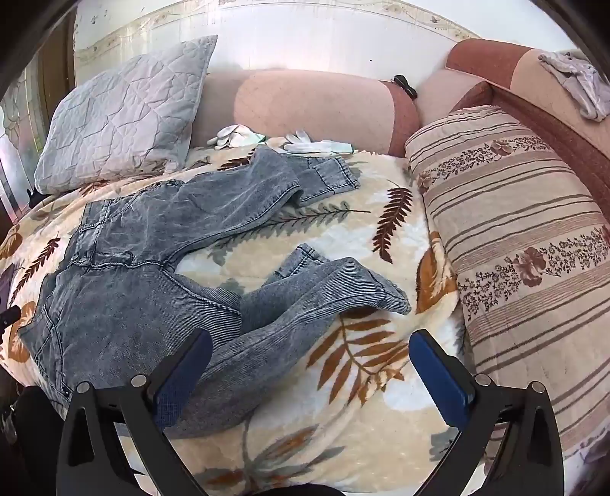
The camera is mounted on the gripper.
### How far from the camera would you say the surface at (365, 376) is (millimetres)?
210 millimetres.

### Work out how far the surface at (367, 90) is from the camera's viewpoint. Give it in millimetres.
533 millimetres.

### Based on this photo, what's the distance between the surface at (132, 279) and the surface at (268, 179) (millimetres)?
252 millimetres.

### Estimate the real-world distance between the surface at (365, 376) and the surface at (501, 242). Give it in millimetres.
250 millimetres.

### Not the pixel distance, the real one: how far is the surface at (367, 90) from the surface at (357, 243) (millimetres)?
514 millimetres.

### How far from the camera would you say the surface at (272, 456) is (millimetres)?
155 millimetres.

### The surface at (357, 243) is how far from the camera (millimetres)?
341 millimetres.

